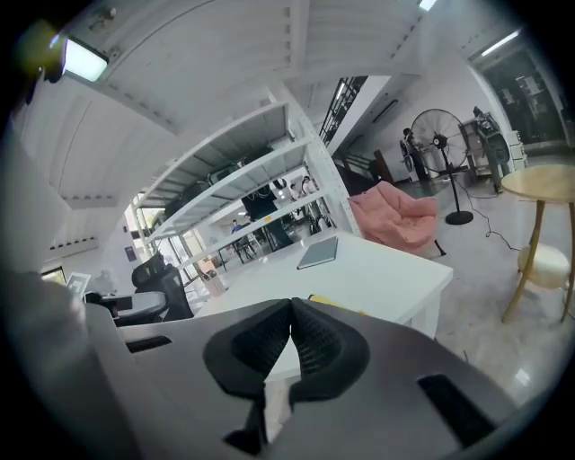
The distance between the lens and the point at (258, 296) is 1.6 feet.
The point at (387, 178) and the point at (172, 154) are 17.4 feet apart.
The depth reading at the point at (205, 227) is 22.7 feet.
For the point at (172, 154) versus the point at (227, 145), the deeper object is the point at (172, 154).
